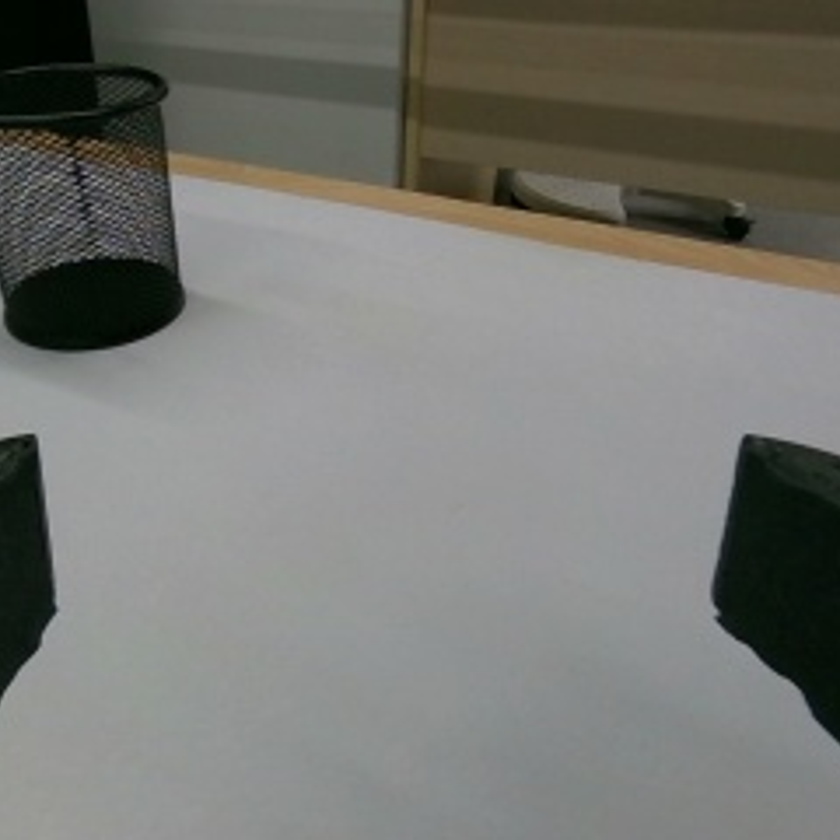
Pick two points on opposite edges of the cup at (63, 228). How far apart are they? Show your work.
Actual span ≈ 12.5 cm
Opposite edges: (50, 68), (73, 347)
Span in the image = sqrt((73 - 50)^2 + (347 - 68)^2) = 280 px
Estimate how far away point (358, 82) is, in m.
1.447
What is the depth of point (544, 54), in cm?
129.7
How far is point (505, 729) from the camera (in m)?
0.178
